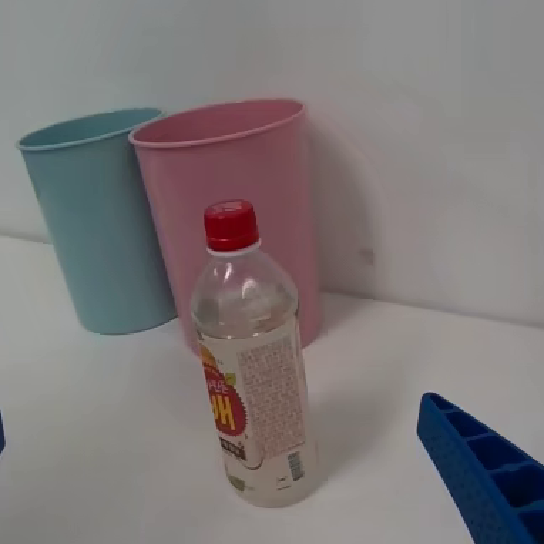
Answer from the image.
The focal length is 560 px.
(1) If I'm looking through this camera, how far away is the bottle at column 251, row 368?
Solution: approx. 337 millimetres
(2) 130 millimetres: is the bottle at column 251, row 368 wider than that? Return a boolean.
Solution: false
